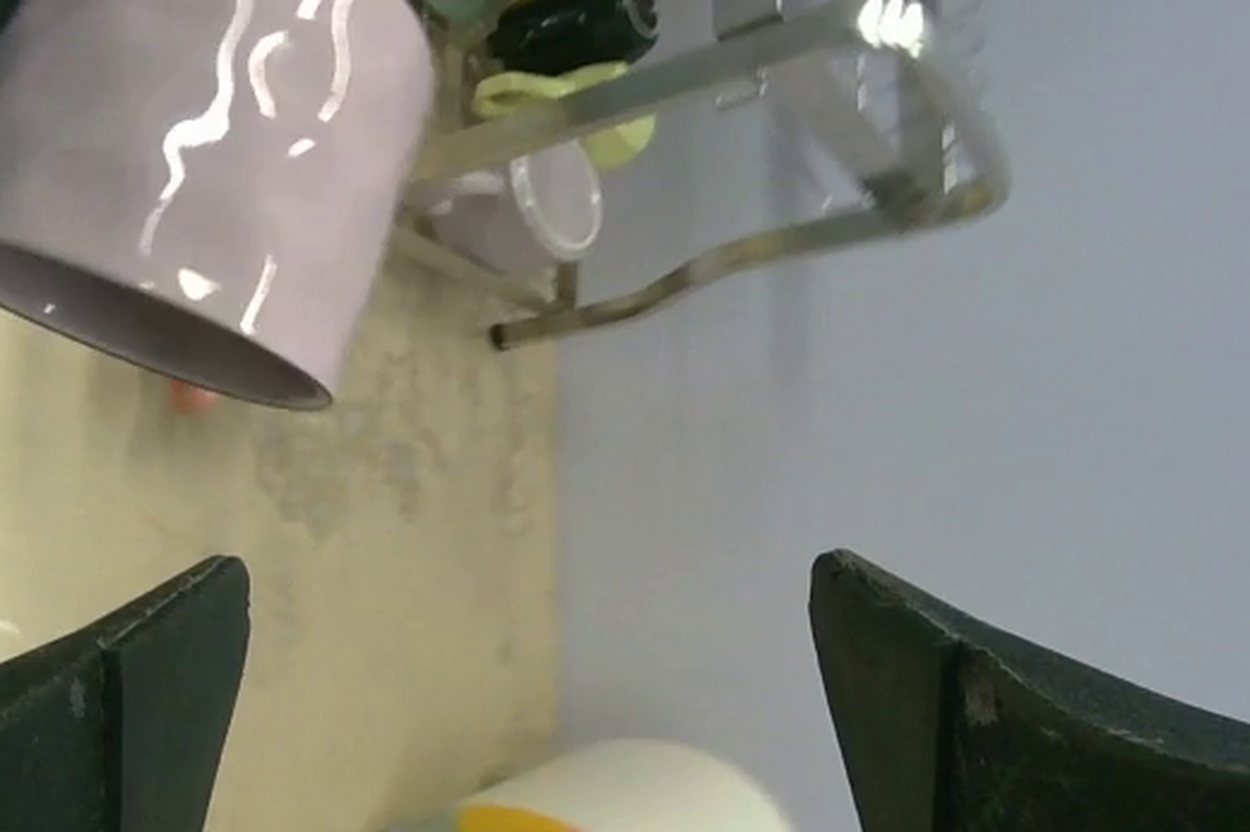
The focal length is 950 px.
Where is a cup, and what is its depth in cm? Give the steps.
Position in the image: (597, 22)
Endpoints: (490, 41), (655, 10)
Apparent size = √((655 − 490)² + (41 − 10)²) = 168 px
Physical size ≈ 12.8 cm
Distance from the camera = focal length × physical size / apparent size = 950 × 12.8 / 168 = 72.4 cm
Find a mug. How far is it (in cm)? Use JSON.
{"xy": [169, 169], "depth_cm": 16.7}
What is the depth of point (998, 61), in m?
0.655
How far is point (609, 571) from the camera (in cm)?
80.9
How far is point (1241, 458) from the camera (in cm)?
54.8
